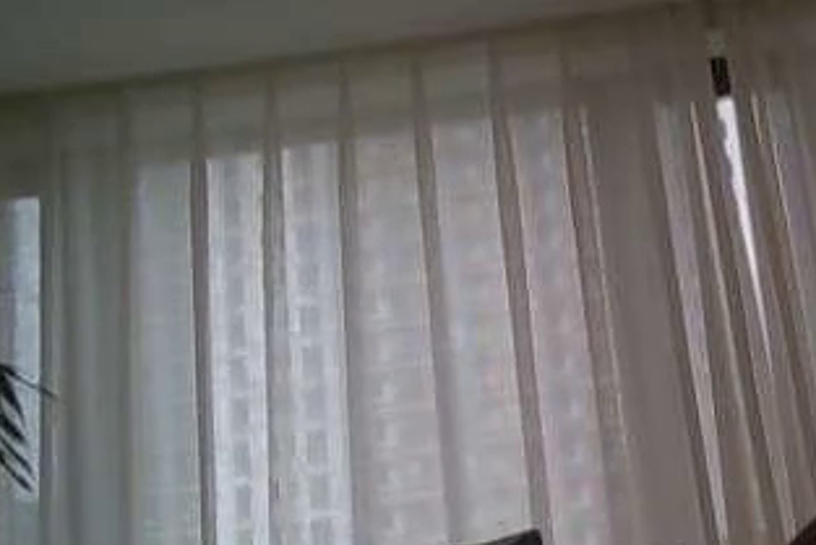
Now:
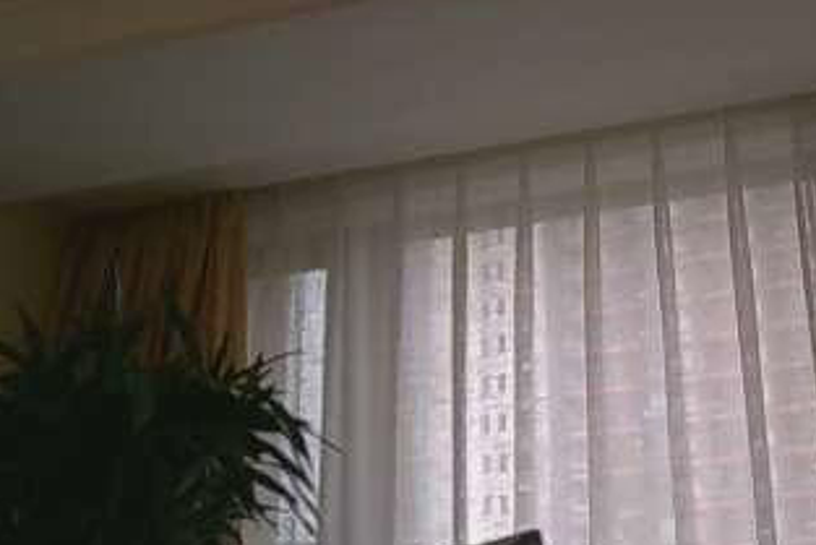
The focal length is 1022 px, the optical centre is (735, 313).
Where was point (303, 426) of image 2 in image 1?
[10, 372]
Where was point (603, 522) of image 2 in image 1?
[367, 466]
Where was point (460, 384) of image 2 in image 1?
[202, 323]
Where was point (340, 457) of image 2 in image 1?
[63, 406]
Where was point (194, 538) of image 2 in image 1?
out of view
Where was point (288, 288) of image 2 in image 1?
out of view
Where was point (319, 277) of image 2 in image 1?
[30, 206]
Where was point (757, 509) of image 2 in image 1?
[526, 444]
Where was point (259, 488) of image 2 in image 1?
out of view
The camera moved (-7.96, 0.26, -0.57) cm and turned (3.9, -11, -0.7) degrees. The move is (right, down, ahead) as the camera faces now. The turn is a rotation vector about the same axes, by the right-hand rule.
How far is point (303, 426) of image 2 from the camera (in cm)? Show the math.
Same point in image 1: (10, 372)
Lens distortion: too large to triangulate
Depth by eye ~ 209.6 cm
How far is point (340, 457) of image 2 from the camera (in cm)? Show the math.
Same point in image 1: (63, 406)
Lens distortion: too large to triangulate
Depth by eye ~ 264.2 cm
